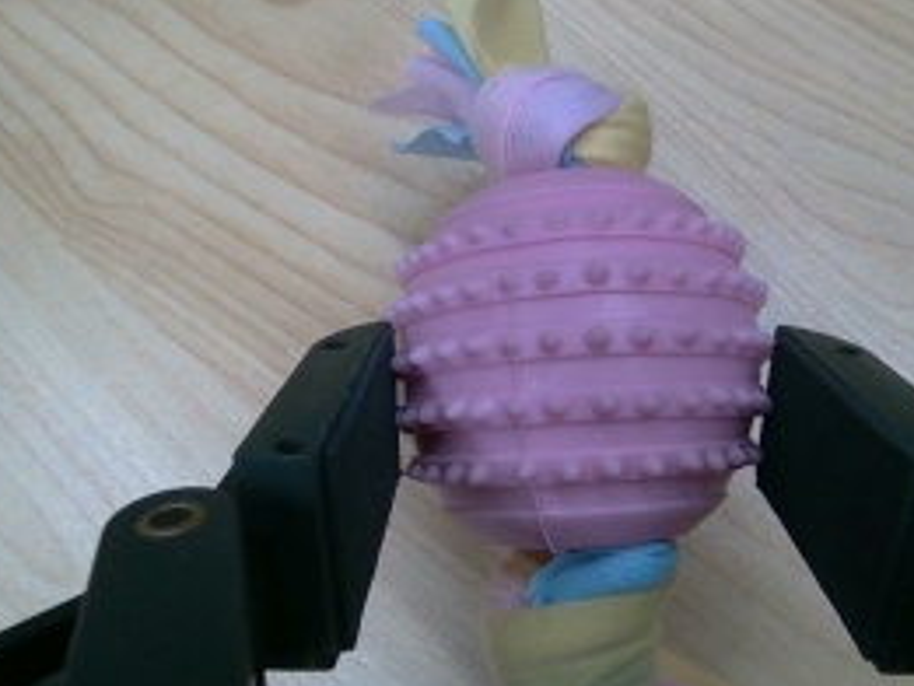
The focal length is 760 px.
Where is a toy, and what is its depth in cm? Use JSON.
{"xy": [586, 344], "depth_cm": 8.8}
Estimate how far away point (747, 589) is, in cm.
14.5
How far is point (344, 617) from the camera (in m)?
0.078
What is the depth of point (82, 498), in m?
0.152
